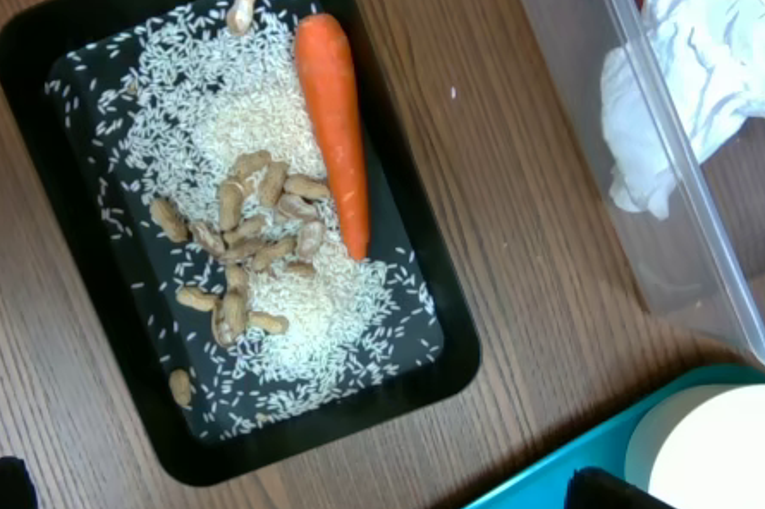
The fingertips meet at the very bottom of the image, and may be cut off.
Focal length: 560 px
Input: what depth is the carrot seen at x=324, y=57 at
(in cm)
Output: 29.6 cm
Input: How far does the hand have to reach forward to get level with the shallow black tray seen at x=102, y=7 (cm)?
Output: 28.1 cm
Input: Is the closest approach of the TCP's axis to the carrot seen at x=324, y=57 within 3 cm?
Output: no
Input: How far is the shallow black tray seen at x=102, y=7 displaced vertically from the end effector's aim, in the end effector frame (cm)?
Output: up 7.8 cm
